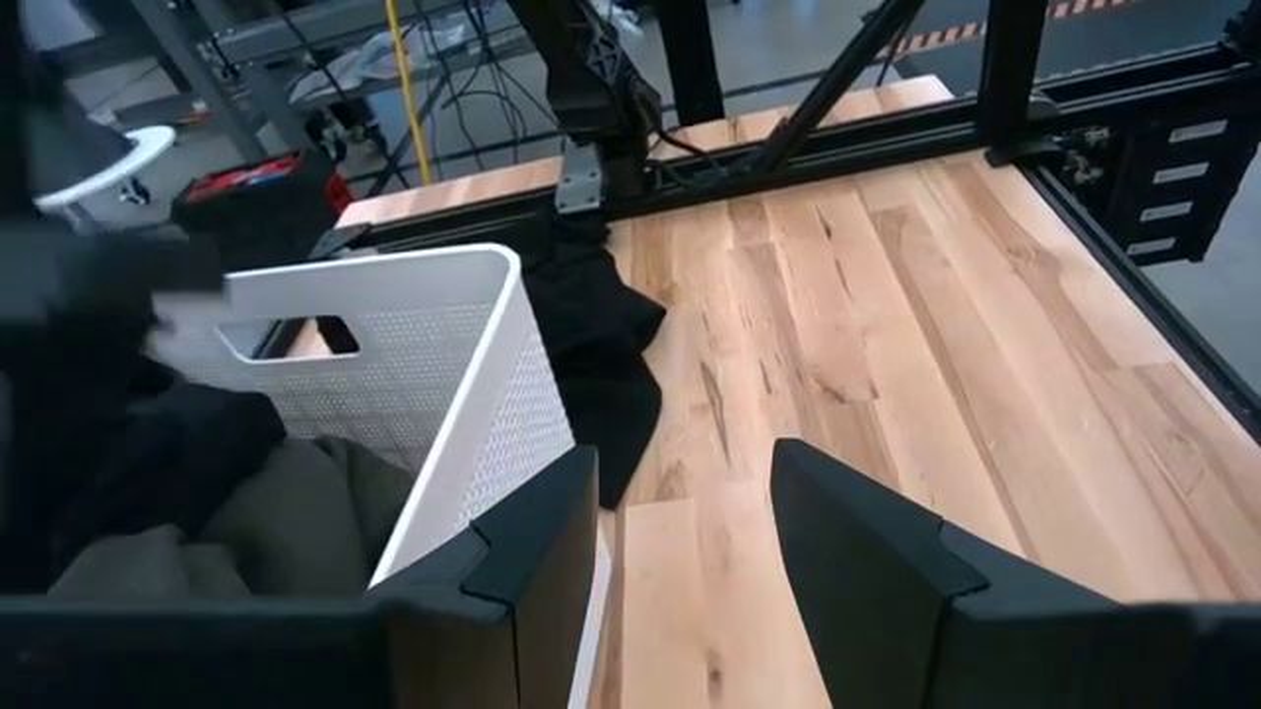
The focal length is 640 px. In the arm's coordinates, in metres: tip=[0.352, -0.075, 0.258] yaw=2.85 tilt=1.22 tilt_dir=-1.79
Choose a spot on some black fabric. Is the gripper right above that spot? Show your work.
Black fabric: pixel (597, 318)
Going straight down, the gripper lands: below the image
Error right in the image ~ -0.083 m
Error up in the image ~ 0.329 m
Image right, in the arm's axes = (cos(yaw), sin(yaw)) = (cos(2.85), sin(2.85)) = (-0.958, 0.287)
Image up, in the arm's axes = (-sin(yaw), cos(yaw)) = (-0.287, -0.958)
Move = error right * image right + error up * image up = -0.083 * (-0.958, 0.287) + 0.329 * (-0.287, -0.958) = (-0.015, -0.339) m
Goal = tip + move = (0.352, -0.075) + (-0.015, -0.339) = (0.337, -0.414) m
Length of the move = sqrt((-0.015)**2 + (-0.339)**2) = 0.339 m
Lined up (within 0.02 m)? 0.339 >= 0.02, so no
